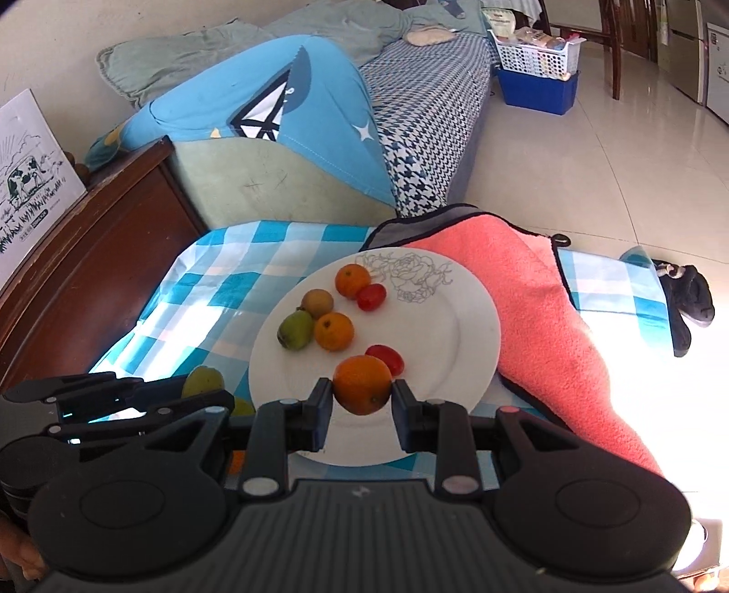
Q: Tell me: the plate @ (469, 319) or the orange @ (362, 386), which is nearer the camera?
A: It looks like the orange is nearer.
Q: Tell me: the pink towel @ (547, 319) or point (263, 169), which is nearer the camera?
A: It looks like the pink towel @ (547, 319) is nearer.
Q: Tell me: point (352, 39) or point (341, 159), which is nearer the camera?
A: It looks like point (341, 159) is nearer.
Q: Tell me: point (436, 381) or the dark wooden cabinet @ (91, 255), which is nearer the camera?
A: It looks like point (436, 381) is nearer.
